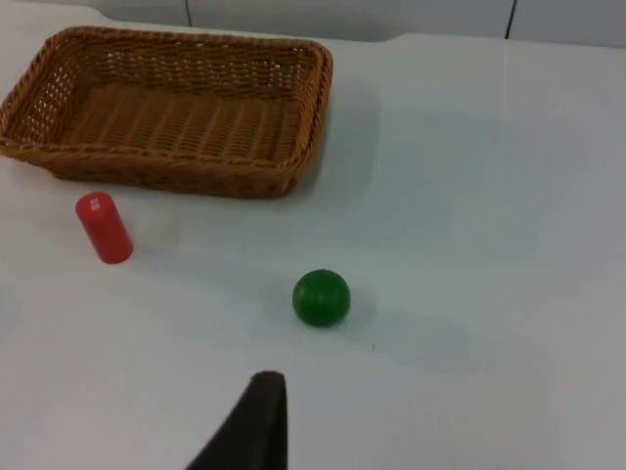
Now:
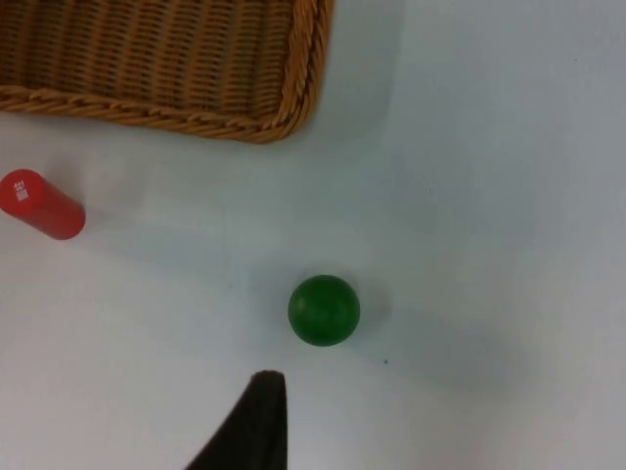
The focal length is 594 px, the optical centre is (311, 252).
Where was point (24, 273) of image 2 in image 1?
[78, 286]
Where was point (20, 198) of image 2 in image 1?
[93, 208]
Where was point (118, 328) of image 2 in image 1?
[150, 323]
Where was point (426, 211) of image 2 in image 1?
[402, 243]
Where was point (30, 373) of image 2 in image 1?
[71, 356]
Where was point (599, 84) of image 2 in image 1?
[525, 168]
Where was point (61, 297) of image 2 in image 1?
[105, 302]
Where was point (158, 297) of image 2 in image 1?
[186, 301]
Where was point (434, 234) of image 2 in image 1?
[409, 258]
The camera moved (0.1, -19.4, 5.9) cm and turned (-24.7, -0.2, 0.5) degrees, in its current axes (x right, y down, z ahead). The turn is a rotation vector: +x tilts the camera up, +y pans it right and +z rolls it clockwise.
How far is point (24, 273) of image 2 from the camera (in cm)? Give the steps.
In image 1: (78, 286)
Lens distortion: small
Without the rotation = (78, 286) rotated by (24.7, 0.2, -0.5) degrees = (63, 21)
Disparity in y = 21 - 273 = -252 px
Pixels from centre = 21 - 252 = -231 px
Depth = (focal length × move down - pixels from centre × move ahead) / disparity = (594 × (-19.4) - (-231) × 5.9) / (-252) = (-11523.6 - (-1362.9)) / (-252) = -10160.7 / (-252) = 40.3 cm
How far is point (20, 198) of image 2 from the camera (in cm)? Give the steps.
In image 1: (93, 208)
Lens distortion: small
Without the rotation = (93, 208) rotated by (24.7, 0.2, -0.5) degrees = (64, -74)
Disparity in y = -74 - 198 = -272 px
Pixels from centre = -74 - 252 = -326 px
Depth = (focal length × move down - pixels from centre × move ahead) / disparity = (594 × (-19.4) - (-326) × 5.9) / (-272) = (-11523.6 - (-1923.4)) / (-272) = -9600.2 / (-272) = 35.3 cm
